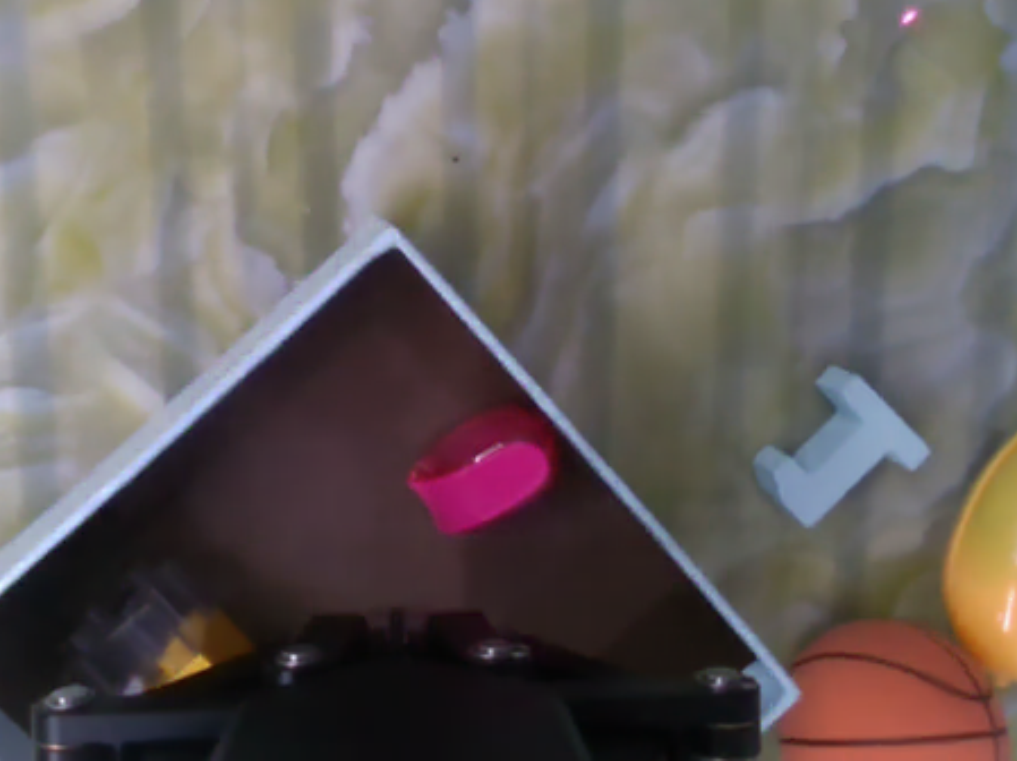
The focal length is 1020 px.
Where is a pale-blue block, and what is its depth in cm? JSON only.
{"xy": [866, 435], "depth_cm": 29.0}
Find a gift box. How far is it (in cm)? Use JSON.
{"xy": [252, 497], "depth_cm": 29.3}
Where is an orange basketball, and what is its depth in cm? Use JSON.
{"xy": [895, 705], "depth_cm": 26.7}
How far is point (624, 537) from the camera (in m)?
0.30
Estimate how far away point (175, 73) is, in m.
0.27
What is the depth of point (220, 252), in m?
0.28
